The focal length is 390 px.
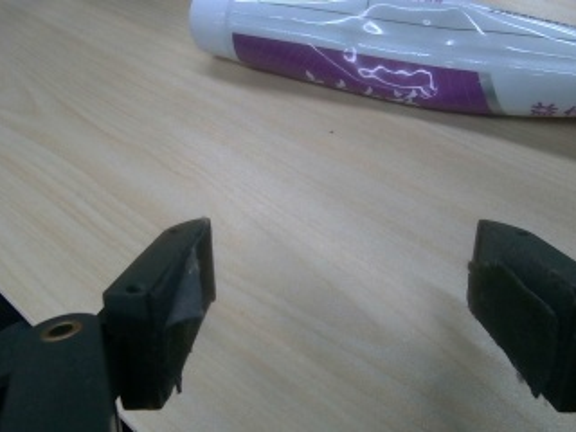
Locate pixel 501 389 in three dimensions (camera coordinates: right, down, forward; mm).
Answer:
(60, 49, 107)

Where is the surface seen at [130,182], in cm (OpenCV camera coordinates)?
(-6.5, -1.4, 16.4)

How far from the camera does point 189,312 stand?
0.08 m

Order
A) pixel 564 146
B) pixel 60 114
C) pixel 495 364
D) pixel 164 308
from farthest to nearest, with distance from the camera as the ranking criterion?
pixel 60 114
pixel 564 146
pixel 495 364
pixel 164 308

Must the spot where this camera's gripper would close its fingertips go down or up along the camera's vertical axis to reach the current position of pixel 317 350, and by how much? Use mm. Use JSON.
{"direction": "down", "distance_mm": 33}

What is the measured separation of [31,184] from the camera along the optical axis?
6.81 inches

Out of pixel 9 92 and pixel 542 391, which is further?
pixel 9 92

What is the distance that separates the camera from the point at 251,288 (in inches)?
5.26

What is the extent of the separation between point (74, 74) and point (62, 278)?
0.11m

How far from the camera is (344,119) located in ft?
0.52

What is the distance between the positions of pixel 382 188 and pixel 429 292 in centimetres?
4.1

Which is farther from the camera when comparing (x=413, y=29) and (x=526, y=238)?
(x=413, y=29)

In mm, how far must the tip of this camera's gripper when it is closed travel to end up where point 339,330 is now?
29

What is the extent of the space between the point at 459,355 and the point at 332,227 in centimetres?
5.7

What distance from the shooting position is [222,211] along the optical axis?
150 mm

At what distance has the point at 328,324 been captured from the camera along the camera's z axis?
0.405 feet

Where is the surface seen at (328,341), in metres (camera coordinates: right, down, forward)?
(0.013, 0.039, 0.121)

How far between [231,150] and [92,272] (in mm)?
70

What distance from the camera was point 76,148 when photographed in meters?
0.18

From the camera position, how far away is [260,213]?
0.480ft

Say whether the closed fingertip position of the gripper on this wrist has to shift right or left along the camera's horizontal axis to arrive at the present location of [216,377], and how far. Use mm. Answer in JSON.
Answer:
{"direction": "left", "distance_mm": 36}

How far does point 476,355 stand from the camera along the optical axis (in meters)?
0.11

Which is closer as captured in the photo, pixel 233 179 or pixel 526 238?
pixel 526 238

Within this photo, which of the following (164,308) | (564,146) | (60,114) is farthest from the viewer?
(60,114)

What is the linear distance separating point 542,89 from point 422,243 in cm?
6.5

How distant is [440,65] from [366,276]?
0.08 m

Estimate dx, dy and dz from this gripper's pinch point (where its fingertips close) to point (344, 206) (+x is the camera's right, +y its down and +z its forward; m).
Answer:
(0.007, -0.012, 0.029)
